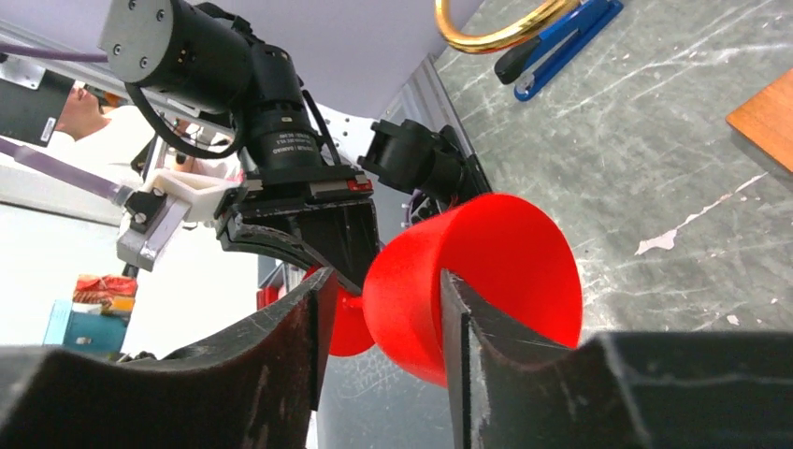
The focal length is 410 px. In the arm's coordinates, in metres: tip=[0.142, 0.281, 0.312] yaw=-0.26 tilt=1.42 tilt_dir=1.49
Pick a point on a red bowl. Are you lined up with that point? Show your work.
Red bowl: at (494, 240)
Spot straight below the gripper: (413, 280)
Gap right in the picture ≈ 0.022 m
Gap up in the picture ≈ 0.016 m
Picture right, in the arm's axes = (cos(yaw), sin(yaw)) = (cos(-0.26), sin(-0.26)) = (0.966, -0.257)
Picture up, in the arm's axes = (-sin(yaw), cos(yaw)) = (0.257, 0.966)
Move = gap right × picture right + gap up × picture up = 0.022 × (0.966, -0.257) + 0.016 × (0.257, 0.966) = (0.025, 0.010) m
New position = tip + move = (0.142, 0.281) + (0.025, 0.010) = (0.167, 0.291) m
Length of the move = √(0.025² + 0.010²) = 0.027 m
Lined up (within 0.02 m)? 0.027 ≥ 0.02, so no
